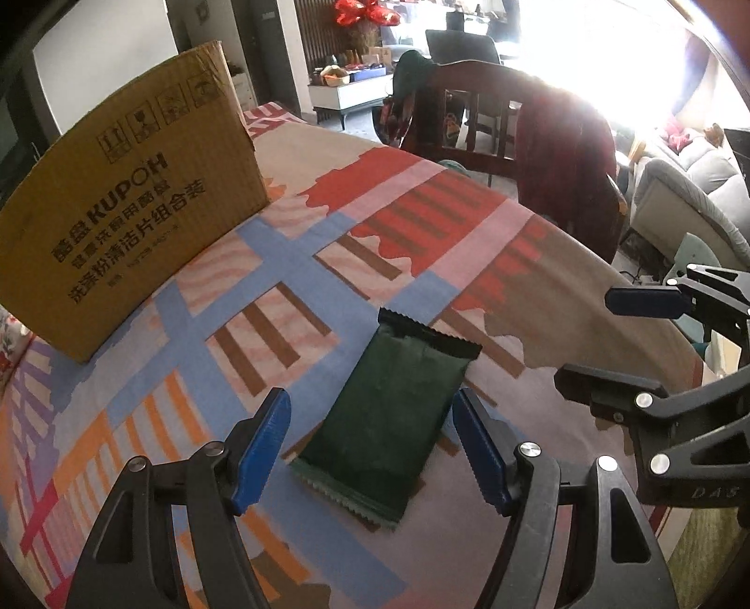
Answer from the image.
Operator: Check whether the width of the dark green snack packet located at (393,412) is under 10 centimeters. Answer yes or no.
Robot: yes
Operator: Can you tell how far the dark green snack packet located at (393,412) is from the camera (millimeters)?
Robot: 119 millimeters
